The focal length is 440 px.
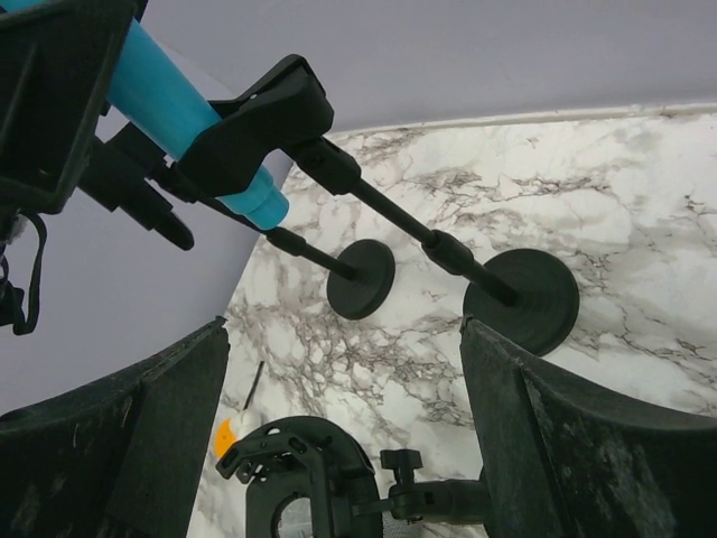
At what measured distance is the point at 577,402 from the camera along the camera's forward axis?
0.253ft

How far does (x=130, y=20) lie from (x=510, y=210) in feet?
1.279

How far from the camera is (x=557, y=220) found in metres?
0.426

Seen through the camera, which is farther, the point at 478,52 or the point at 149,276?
the point at 149,276

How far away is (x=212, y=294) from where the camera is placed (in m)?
0.830

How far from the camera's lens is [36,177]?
0.161 metres

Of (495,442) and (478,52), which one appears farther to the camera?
(478,52)

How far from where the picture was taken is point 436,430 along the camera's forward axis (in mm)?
432

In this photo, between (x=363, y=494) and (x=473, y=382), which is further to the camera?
(x=363, y=494)

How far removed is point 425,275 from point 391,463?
305 mm

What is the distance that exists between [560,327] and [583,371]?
0.039 meters

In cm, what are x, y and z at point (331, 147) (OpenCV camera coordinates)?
(-1.7, -6.8, 24.1)

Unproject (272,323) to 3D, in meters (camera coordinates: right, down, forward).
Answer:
(-0.139, 0.081, 0.691)

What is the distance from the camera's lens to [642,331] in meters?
0.341

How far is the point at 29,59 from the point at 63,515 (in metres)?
0.161

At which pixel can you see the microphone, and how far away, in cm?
(168,95), 19.3 cm

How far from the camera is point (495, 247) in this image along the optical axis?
46.3cm

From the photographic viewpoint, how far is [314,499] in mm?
213
